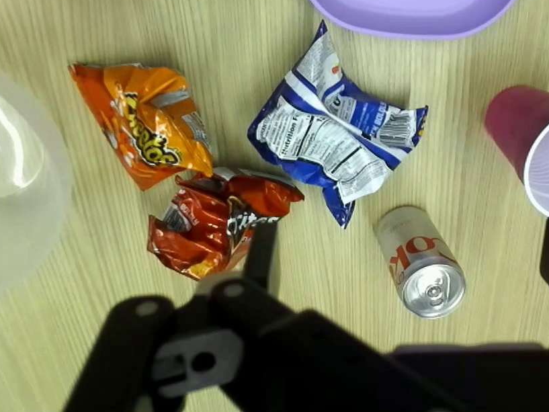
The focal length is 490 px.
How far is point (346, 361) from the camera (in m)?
0.08
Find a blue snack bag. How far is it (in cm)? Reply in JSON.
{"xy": [330, 133], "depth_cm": 39.6}
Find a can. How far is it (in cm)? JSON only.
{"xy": [426, 272], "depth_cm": 39.5}
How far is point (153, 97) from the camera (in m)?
0.38
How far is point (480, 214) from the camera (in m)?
0.50
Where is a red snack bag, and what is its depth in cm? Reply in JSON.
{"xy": [199, 238], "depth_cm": 41.4}
